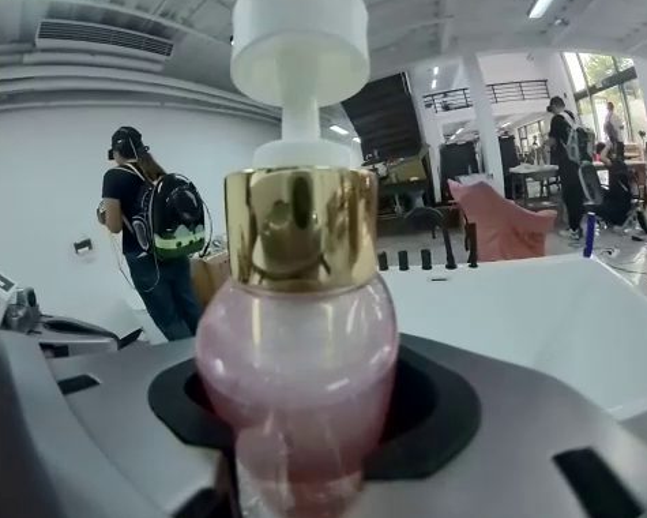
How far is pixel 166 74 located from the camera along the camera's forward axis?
1.582 metres

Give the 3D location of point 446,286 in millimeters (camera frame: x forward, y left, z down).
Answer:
(848, -541, 136)

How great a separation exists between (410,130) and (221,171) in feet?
13.362

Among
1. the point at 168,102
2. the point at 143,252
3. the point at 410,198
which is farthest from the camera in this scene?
the point at 410,198

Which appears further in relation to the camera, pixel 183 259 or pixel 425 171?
pixel 425 171

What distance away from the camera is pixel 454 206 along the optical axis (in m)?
2.997

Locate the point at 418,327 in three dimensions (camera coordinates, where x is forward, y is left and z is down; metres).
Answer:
(0.928, -0.448, 0.335)

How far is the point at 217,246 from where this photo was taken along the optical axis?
210.8 centimetres

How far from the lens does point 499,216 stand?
115.1 cm

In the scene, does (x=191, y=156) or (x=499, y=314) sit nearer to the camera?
(x=499, y=314)

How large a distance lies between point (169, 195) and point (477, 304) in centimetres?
150.6

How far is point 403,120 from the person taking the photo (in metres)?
3.733

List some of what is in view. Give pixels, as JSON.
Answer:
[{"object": "pink bottle", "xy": [297, 344]}]

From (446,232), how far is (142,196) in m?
1.472

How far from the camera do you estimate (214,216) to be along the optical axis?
8.748ft

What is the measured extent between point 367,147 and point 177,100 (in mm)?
3994

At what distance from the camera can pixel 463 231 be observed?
275.1cm

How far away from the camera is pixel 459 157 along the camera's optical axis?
2.748 metres
